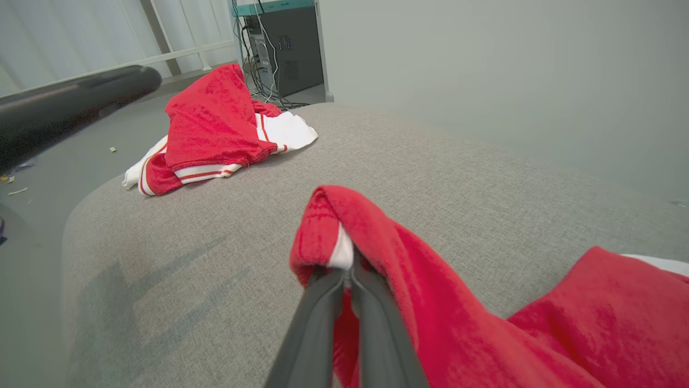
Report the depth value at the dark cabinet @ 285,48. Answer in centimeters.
around 148.3 centimeters
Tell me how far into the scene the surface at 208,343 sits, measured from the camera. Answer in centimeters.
around 16.6 centimeters
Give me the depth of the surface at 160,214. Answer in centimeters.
around 27.3 centimeters
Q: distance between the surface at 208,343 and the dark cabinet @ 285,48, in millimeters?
around 1683 millimeters
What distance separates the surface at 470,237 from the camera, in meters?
around 0.200 meters
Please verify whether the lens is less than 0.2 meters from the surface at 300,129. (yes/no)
no
